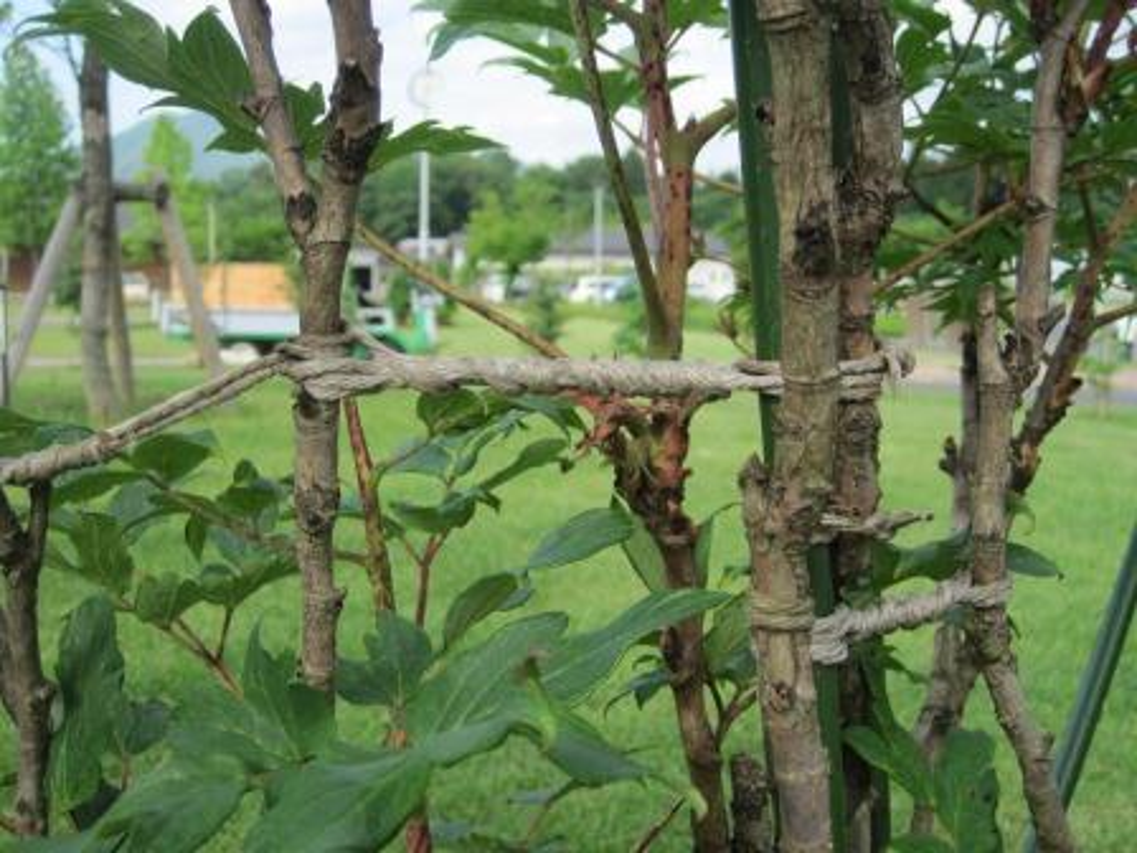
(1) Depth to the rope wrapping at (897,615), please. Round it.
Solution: around 37 inches
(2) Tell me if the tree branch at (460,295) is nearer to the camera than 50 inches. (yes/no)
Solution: yes
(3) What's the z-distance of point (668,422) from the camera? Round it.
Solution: around 39 inches
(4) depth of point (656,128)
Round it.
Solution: around 41 inches
